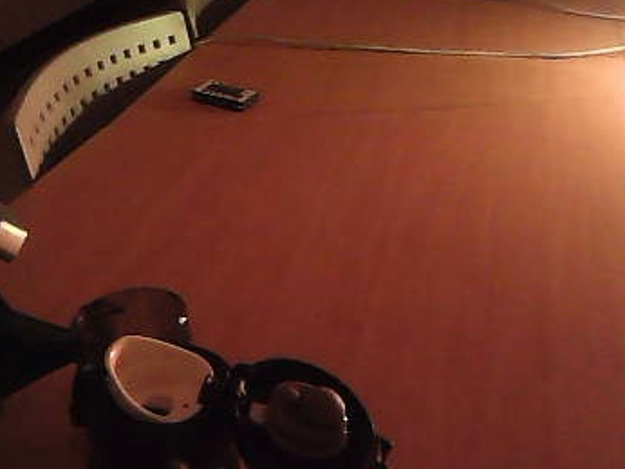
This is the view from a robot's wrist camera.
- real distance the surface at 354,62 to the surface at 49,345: 0.876m.
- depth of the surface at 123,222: 0.853m.
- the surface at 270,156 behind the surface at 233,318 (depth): 0.286m.
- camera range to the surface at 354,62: 1.321m.
